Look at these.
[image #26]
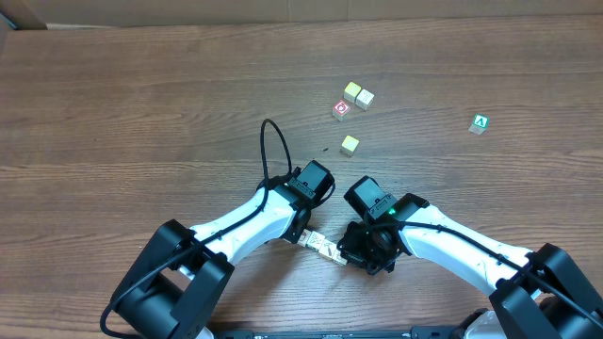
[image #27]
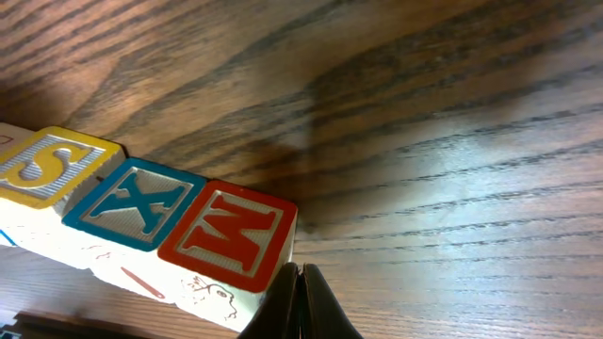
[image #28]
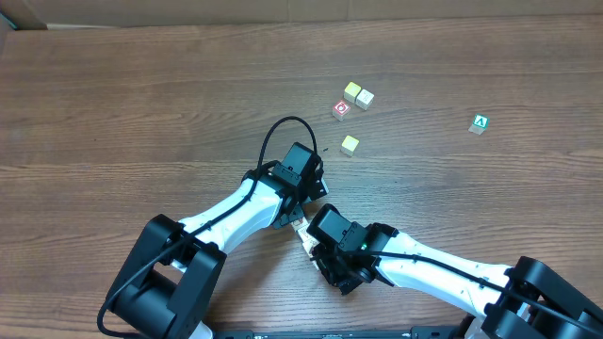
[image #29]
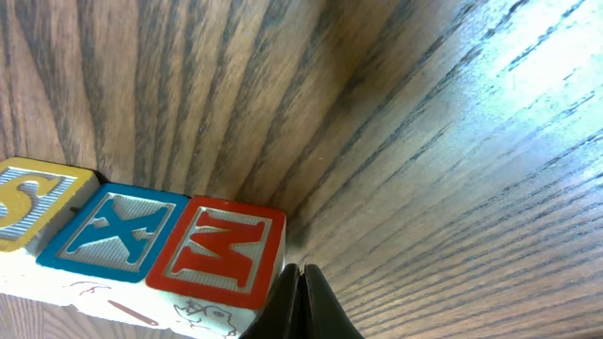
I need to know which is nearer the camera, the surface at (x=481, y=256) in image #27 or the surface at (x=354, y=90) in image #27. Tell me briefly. Closer: the surface at (x=354, y=90) in image #27
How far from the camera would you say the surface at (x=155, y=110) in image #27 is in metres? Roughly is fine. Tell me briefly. The depth is 0.09 metres.
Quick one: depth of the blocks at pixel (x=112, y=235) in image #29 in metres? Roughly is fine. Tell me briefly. The camera is 0.08 metres from the blocks at pixel (x=112, y=235) in image #29.
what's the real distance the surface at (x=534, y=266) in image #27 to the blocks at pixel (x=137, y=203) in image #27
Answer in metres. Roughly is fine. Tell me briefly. About 0.11 metres apart.
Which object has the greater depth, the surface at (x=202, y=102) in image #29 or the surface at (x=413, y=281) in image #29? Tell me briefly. That's the surface at (x=413, y=281) in image #29.
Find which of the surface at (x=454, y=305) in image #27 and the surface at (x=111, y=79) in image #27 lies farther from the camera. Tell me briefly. My answer is the surface at (x=454, y=305) in image #27.
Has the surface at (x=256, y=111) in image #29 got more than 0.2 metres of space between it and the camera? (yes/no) No
